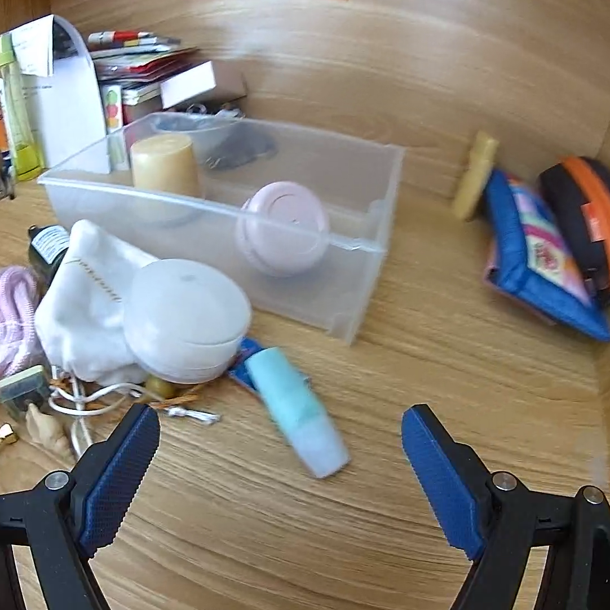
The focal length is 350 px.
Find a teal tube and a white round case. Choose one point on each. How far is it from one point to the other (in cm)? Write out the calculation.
Teal tube: at (299, 412), depth ≈ 16.5 cm
White round case: at (186, 319), depth ≈ 16.4 cm
Gap in the image plane ≈ 7.0 cm
Depth gap = 16.5 - 16.4 = 0.1 cm
Total distance = √(gap in the image plane² + depth gap²) = √(7.0² + 0.1²) = 7.0 cm
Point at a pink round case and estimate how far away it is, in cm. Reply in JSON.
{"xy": [281, 234], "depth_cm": 17.3}
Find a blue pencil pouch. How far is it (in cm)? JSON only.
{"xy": [538, 260], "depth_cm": 20.6}
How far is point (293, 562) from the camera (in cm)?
13.1
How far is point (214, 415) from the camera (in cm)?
17.7
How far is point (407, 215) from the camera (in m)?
0.33
